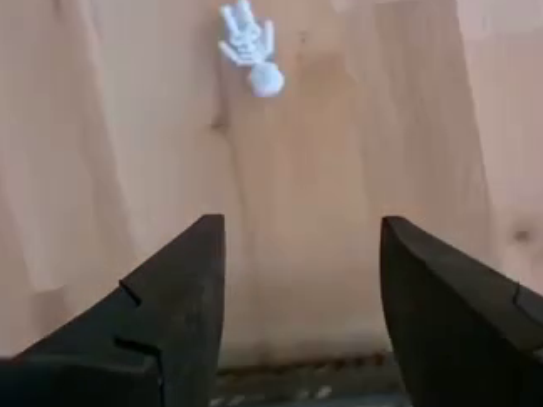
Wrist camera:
- left/right distance from the fingertips to the white skeleton trinket at <250, 44>
- Left: 1.4 cm.
- Along the viewing direction, how far away is the white skeleton trinket at <250, 44>?
- 18.8 cm.
- For the gripper to line up with the white skeleton trinket at <250, 44>, what vertical move in the gripper's own frame is needed?
- Up: 2.5 cm.
